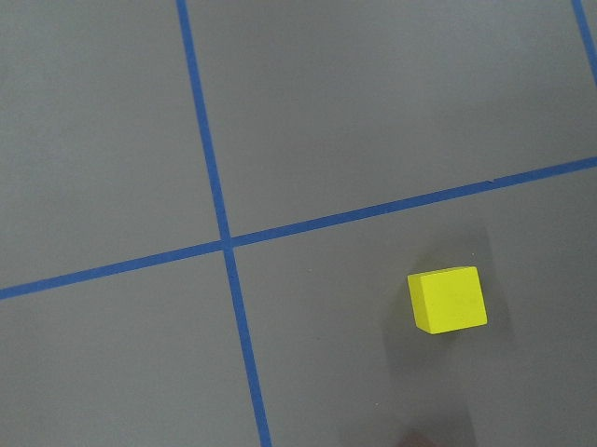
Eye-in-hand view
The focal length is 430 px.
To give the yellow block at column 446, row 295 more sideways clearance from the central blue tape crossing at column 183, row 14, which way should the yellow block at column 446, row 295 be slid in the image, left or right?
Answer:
Right
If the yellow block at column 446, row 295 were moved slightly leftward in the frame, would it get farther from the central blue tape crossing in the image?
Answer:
No
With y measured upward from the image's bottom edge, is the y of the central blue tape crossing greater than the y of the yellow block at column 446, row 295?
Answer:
Yes
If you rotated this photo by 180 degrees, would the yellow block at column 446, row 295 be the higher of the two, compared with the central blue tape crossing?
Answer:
Yes
